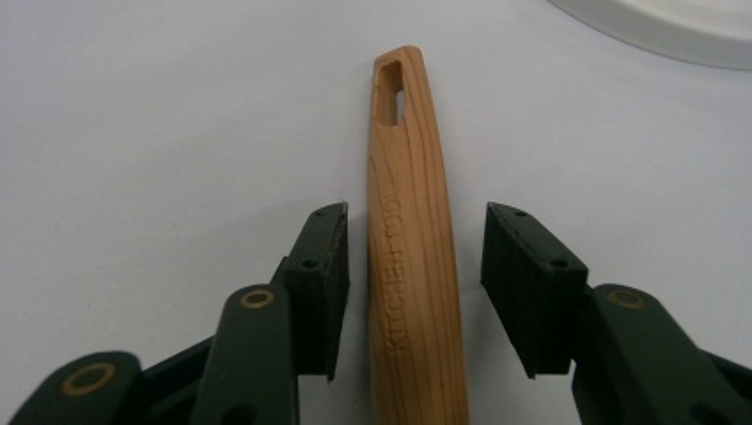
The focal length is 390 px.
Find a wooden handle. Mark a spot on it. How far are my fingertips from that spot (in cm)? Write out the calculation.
Where the fingertips would meet: pixel (408, 238), depth ≈ 11.4 cm
Wooden handle: pixel (414, 303), depth ≈ 8.2 cm
Ahead = object depth − fingertip depth = 8.2 − 11.4 = -3.2 cm
Right of the fingertips ≈ -0.1 cm
Down from the fingertips ≈ 1.2 cm
Straight-line distance = √(ahead² + right² + down²) = √((-3.2)² + (-0.1)² + 1.2²) = 3.4 cm
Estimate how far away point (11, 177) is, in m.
0.112
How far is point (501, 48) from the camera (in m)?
0.127
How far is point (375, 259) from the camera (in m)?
0.087
